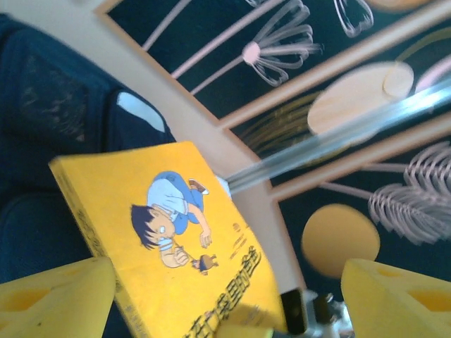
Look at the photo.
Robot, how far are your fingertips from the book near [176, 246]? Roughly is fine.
128mm

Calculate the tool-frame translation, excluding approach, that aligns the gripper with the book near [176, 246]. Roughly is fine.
left: 39mm, down: 75mm

